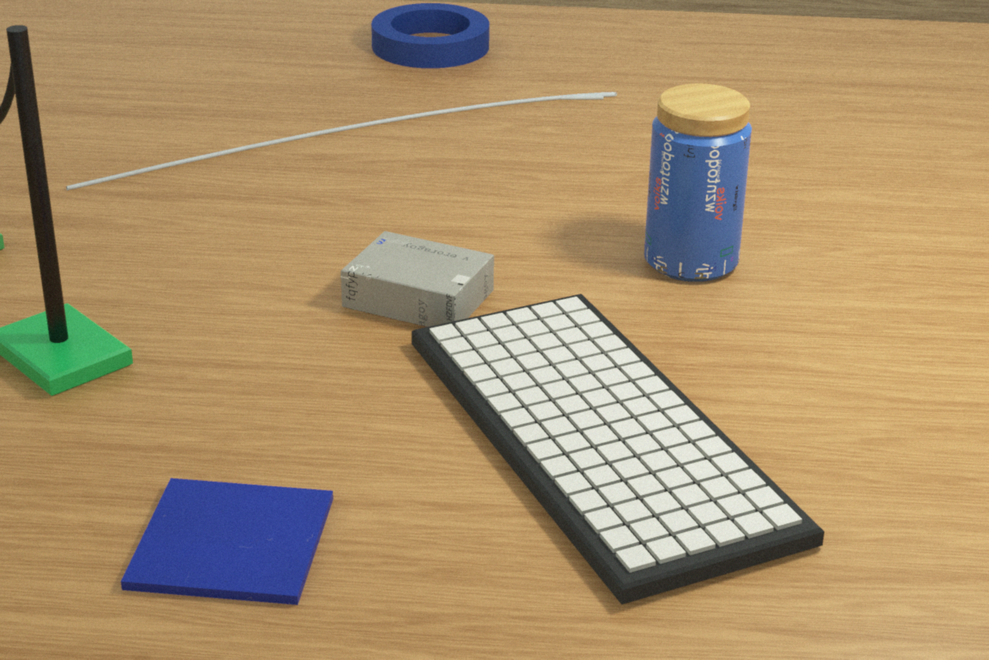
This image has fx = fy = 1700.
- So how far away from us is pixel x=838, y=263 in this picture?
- 1271 millimeters
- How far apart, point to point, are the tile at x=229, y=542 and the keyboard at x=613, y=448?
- 236 millimeters
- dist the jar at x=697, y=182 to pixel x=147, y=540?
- 469 millimeters
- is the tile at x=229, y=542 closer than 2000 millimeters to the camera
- Yes
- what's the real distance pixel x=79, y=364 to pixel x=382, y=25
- 629 millimeters
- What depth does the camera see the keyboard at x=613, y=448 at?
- 1026 millimeters
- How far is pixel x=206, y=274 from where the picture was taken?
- 1245 millimeters
